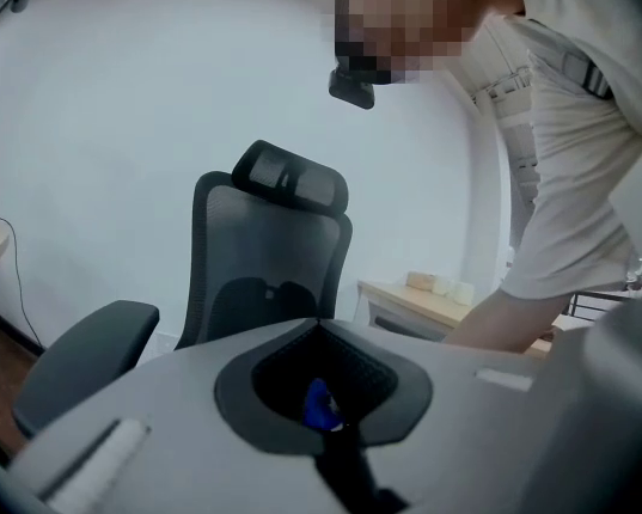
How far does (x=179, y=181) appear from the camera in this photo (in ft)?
1.367

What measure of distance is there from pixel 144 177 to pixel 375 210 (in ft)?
2.673

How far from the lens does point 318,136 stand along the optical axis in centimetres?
54.6

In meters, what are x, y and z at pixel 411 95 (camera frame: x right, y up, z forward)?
(0.487, 0.814, 0.667)

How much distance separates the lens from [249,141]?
1.539 ft

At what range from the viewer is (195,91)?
362 mm

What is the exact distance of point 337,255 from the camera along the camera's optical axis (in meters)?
0.568

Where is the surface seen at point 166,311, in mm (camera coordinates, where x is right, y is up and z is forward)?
(-487, -188, 459)

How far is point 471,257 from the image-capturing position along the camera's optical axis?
38.58 inches

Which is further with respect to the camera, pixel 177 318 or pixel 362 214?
pixel 362 214

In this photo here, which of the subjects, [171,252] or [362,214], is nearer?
[171,252]

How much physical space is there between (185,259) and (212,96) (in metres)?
0.540

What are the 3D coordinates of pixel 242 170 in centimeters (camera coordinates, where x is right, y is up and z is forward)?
(-18.7, 20.5, 37.5)

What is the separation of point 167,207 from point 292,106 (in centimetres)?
52.5

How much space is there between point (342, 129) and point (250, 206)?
1.485ft

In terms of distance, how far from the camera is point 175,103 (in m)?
0.347

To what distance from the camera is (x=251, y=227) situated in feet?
1.458

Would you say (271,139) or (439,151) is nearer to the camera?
(271,139)

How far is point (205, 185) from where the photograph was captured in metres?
0.377

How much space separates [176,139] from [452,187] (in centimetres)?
128.3

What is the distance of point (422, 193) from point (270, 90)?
2.537ft
